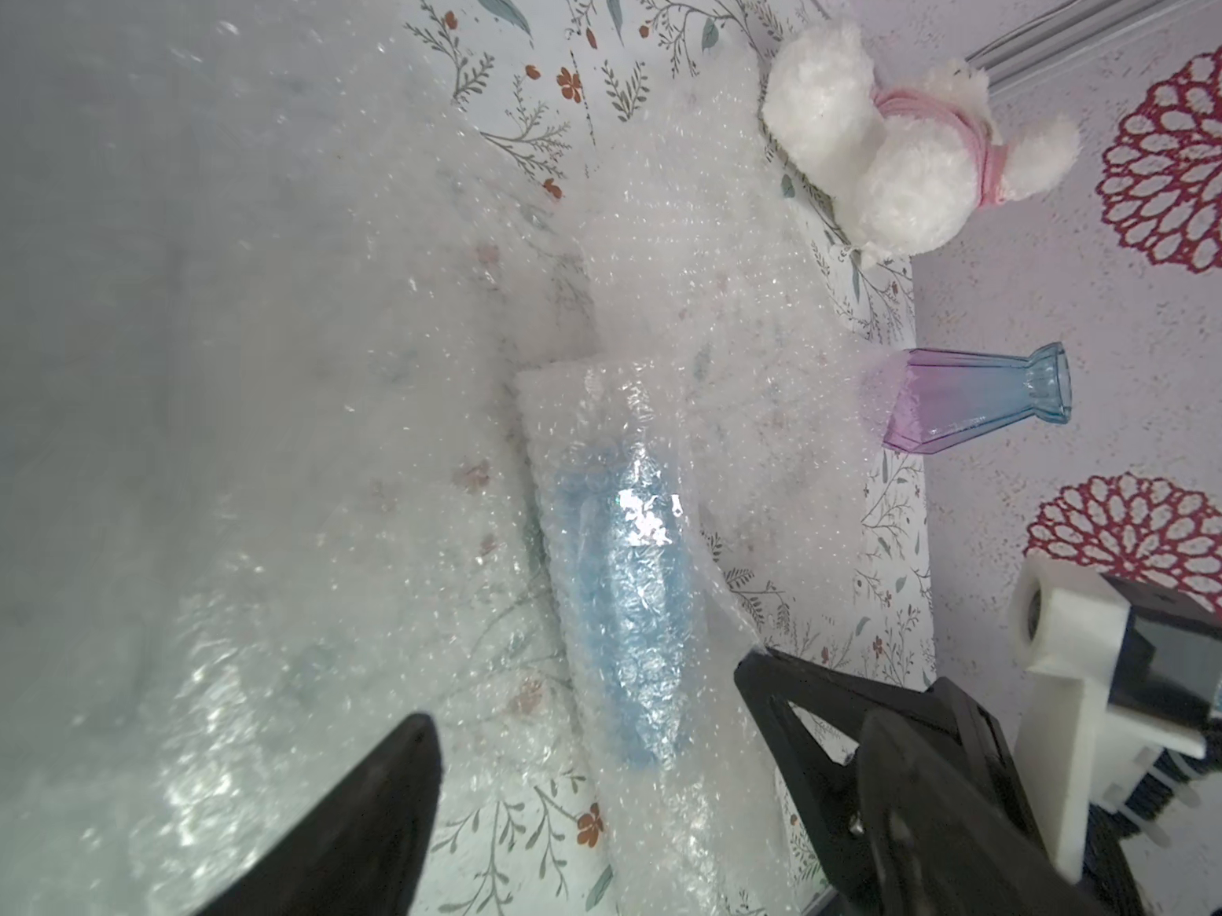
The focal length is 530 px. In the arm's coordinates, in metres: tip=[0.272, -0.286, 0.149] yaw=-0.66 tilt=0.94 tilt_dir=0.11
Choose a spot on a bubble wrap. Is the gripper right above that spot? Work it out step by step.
Bubble wrap: at (659, 635)
Going straight down, the gripper lands at: (391, 626)
Gap right in the picture ≈ 0.089 m
Gap up in the picture ≈ -0.008 m
Picture right, in the arm's axes = (cos(yaw), sin(yaw)) = (cos(-0.66), sin(-0.66)) = (0.790, -0.613)
Picture up, in the arm's axes = (-sin(yaw), cos(yaw)) = (0.613, 0.790)
Move = gap right × picture right + gap up × picture up = 0.089 × (0.790, -0.613) + (-0.008) × (0.613, 0.790) = (0.065, -0.061) m
Target = tip + move = (0.272, -0.286) + (0.065, -0.061) = (0.337, -0.347) m
Length of the move = √(0.065² + (-0.061)²) = 0.089 m
Lined up (within 0.02 m)? 0.089 ≥ 0.02, so no
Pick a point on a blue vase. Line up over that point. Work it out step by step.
Blue vase: at (969, 393)
Going straight down, the gripper lands at: (391, 626)
Gap right in the picture ≈ 0.409 m
Gap up in the picture ≈ 0.130 m
Picture right, in the arm's axes = (cos(yaw), sin(yaw)) = (cos(-0.66), sin(-0.66)) = (0.790, -0.613)
Picture up, in the arm's axes = (-sin(yaw), cos(yaw)) = (0.613, 0.790)
Move = gap right × picture right + gap up × picture up = 0.409 × (0.790, -0.613) + 0.130 × (0.613, 0.790) = (0.403, -0.148) m
Target = tip + move = (0.272, -0.286) + (0.403, -0.148) = (0.675, -0.434) m
Length of the move = √(0.403² + (-0.148)²) = 0.429 m
Lined up before the move (within 0.02 m)? 0.429 ≥ 0.02, so no
